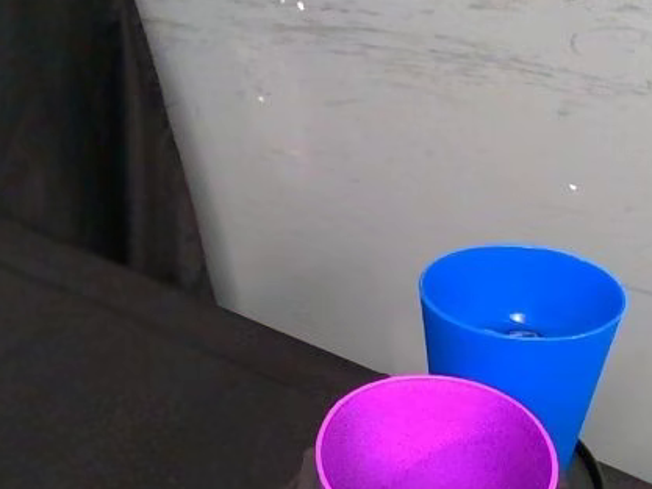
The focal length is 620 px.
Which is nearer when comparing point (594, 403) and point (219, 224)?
point (594, 403)

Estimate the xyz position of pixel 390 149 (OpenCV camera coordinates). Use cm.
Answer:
(7.2, -10.6, 68.9)

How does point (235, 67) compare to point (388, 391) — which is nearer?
point (388, 391)

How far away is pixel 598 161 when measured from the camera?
1.754 feet

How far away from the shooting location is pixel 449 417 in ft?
0.418

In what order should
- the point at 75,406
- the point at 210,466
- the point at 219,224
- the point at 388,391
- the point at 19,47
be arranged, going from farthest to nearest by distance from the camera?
the point at 219,224 → the point at 19,47 → the point at 75,406 → the point at 210,466 → the point at 388,391

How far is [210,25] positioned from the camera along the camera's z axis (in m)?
0.796

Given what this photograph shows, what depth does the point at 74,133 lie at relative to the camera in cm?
81.6

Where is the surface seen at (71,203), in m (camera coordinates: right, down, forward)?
(-0.331, -0.052, 0.838)

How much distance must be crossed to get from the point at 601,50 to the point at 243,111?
1.545 ft

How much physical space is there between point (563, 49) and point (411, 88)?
6.53 inches

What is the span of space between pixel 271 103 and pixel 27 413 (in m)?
0.478

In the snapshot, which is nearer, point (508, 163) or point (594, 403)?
point (508, 163)

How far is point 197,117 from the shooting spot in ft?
2.936

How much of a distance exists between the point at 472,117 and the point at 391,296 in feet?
0.911

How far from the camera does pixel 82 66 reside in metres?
0.805

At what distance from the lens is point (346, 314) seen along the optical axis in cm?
87.3

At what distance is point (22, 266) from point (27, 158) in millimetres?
226

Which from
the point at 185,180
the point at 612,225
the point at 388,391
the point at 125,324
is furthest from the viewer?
the point at 185,180

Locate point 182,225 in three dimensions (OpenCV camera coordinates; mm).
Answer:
(-203, -26, 902)

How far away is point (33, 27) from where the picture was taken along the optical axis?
0.744 meters

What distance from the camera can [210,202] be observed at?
3.176 feet

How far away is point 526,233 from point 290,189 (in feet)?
1.105
